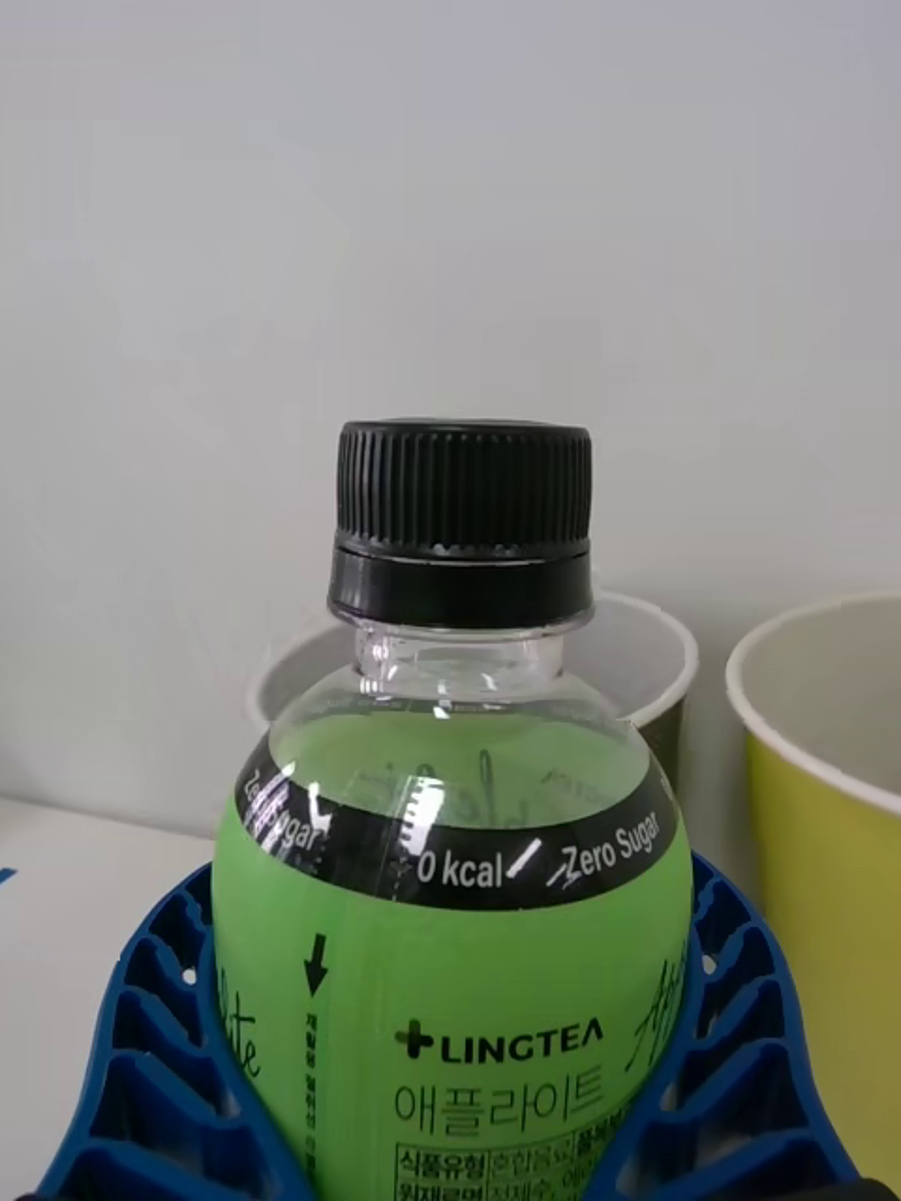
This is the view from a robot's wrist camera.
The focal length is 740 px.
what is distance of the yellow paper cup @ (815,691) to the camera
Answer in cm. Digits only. 34.2
